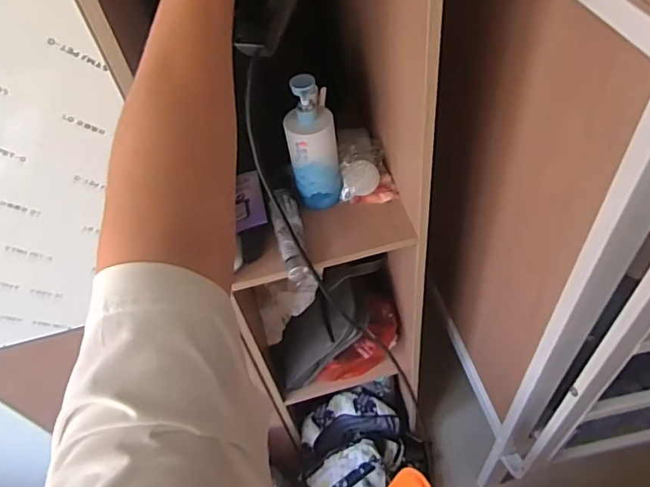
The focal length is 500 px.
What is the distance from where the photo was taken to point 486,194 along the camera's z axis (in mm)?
962

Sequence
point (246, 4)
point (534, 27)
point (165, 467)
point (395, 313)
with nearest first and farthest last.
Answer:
point (165, 467)
point (246, 4)
point (534, 27)
point (395, 313)

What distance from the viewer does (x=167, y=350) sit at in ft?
0.786

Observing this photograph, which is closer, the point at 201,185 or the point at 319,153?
the point at 201,185

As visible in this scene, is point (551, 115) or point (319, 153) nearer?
point (551, 115)

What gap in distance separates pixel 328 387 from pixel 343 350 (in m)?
0.179

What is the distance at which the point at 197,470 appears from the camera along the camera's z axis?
22.7cm

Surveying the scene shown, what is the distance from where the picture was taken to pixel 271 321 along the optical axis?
1.139 m

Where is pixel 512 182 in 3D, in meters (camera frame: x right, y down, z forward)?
(0.320, -0.105, 0.833)

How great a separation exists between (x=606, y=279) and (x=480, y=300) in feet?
1.706

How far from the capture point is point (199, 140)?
11.31 inches

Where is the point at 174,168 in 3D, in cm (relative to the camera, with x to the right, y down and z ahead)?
(-8.2, -4.1, 27.5)

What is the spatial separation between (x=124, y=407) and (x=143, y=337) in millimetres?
32

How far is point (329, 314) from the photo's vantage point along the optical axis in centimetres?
109.8

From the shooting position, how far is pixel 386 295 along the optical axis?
3.911 ft

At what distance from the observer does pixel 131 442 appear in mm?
217

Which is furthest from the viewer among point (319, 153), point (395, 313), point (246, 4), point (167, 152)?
point (395, 313)

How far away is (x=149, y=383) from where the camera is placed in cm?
23.0

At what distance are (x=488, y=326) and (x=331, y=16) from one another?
771 millimetres

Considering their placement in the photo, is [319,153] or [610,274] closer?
[610,274]

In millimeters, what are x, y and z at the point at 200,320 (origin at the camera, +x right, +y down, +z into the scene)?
(-63, 39, 253)

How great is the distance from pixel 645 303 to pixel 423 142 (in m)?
0.336

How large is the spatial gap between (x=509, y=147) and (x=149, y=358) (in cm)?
72.5
